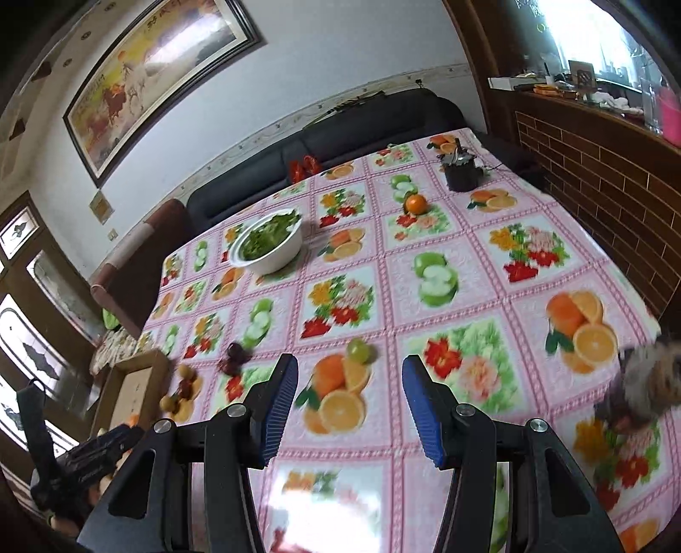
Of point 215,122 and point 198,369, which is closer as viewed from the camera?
point 198,369

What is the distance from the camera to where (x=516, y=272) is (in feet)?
0.792

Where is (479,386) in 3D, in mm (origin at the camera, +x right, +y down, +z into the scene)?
(110, 79, 190)

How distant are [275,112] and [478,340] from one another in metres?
1.767

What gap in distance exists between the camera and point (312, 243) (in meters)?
0.460

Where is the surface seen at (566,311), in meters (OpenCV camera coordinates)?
(0.210, 0.018, 0.187)

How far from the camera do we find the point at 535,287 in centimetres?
22.0

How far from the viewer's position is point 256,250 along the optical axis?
1.367 ft

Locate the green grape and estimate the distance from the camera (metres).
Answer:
[358,349], 0.249 metres

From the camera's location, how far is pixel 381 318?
0.286 metres

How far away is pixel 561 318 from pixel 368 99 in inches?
62.70

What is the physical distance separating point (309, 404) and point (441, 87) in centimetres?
170.9

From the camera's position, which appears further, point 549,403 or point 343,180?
point 343,180

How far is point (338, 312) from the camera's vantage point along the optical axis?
1.040 ft

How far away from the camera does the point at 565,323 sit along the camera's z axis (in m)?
0.181

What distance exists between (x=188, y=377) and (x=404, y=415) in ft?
1.037

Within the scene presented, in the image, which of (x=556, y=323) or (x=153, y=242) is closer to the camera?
(x=556, y=323)

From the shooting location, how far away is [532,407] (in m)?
0.155
